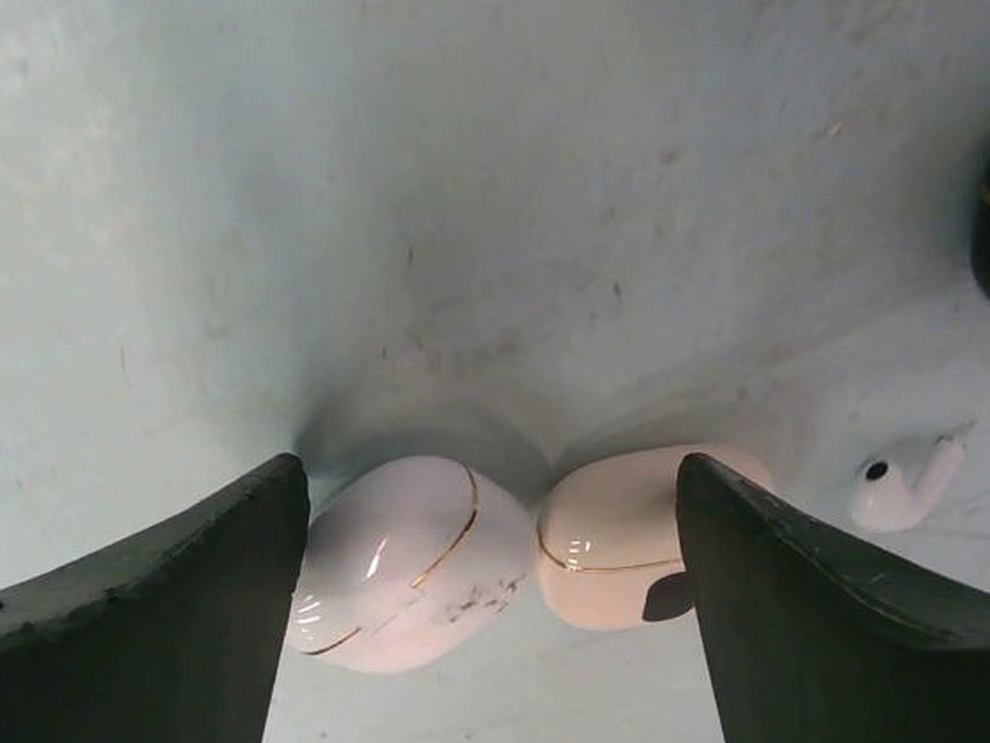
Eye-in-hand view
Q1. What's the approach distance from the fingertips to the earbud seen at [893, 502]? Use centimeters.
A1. About 1.1 cm.

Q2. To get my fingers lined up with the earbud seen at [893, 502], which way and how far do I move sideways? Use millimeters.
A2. It comes to 98 mm to the right.

